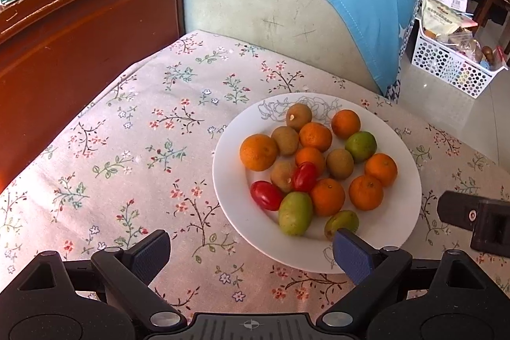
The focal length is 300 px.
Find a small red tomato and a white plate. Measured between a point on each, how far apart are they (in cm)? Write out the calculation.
Small red tomato: pixel (268, 197), depth ≈ 24.3 cm
White plate: pixel (390, 223), depth ≈ 23.9 cm
Difference in the image plane ≈ 11.4 cm
Depth difference = 24.3 - 23.9 = 0.4 cm
Straight-line distance = √(difference in the image plane² + depth difference²) = √(11.4² + 0.4²) = 11.4 cm
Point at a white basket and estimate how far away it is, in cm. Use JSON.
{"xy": [452, 67], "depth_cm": 95.5}
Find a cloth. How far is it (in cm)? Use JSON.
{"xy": [128, 170], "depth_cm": 27.6}
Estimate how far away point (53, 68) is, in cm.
25.8
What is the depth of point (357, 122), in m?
0.286
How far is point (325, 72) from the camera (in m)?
0.367
